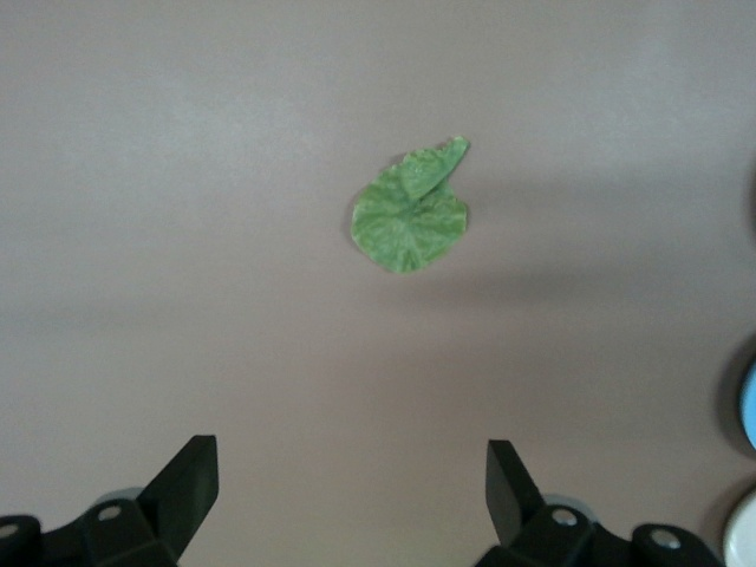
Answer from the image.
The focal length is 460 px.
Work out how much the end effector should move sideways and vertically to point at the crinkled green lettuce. right by 4 centimetres / up by 11 centimetres
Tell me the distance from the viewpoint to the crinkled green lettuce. 46 centimetres
